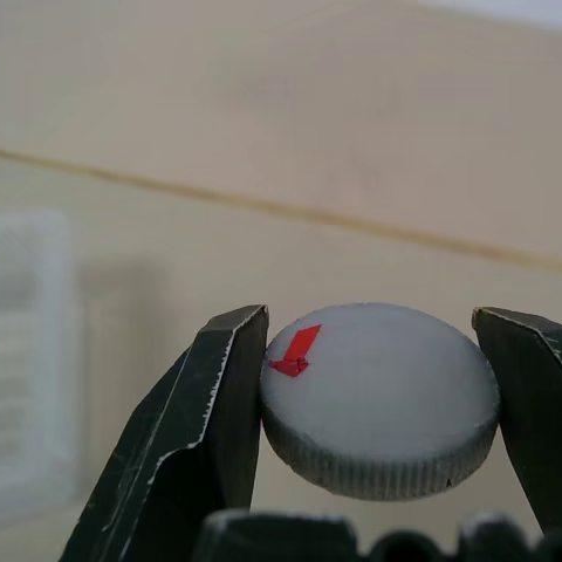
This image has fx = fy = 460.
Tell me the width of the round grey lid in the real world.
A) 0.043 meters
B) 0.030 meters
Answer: A)
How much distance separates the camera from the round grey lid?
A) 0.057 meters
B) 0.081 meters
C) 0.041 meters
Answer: B)
